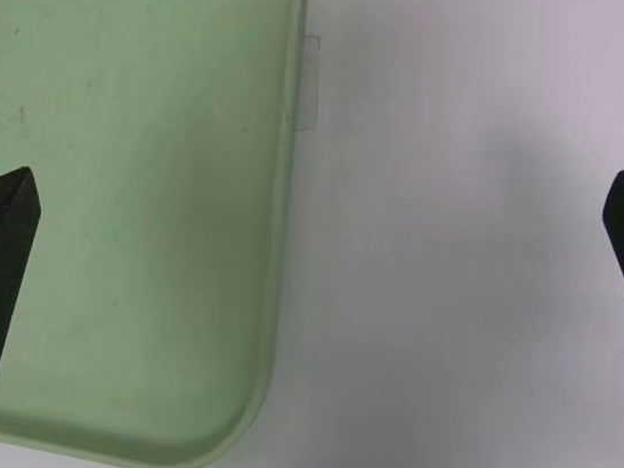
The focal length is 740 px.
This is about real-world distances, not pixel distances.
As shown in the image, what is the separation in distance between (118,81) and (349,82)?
8.2cm

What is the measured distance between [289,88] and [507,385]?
0.360 feet

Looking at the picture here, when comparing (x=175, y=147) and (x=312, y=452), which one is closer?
(x=312, y=452)

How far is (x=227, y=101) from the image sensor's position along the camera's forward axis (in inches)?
9.52

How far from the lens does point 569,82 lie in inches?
8.48

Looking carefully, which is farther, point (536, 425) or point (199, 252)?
point (199, 252)

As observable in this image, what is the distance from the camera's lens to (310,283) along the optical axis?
229mm

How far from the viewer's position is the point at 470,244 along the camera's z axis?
217 mm

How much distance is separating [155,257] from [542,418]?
12.7 cm

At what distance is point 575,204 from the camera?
21.0 cm

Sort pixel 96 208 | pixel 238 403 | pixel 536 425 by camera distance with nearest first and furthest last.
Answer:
pixel 536 425 → pixel 238 403 → pixel 96 208

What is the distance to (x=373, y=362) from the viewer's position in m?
0.221

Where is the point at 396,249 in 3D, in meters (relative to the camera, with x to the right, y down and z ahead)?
(0.025, 0.005, 0.223)

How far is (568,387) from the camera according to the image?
205 millimetres

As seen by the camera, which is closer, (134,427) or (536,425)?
(536,425)

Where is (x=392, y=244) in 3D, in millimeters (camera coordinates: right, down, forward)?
(24, 3, 223)

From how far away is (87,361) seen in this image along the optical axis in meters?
0.245

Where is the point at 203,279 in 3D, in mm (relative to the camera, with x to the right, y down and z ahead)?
(-35, 14, 237)

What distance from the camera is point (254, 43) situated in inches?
9.51

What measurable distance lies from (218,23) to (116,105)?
4.5 centimetres

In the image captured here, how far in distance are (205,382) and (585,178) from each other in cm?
12.8

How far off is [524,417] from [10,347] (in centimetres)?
17.1

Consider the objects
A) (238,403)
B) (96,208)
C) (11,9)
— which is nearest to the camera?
(238,403)
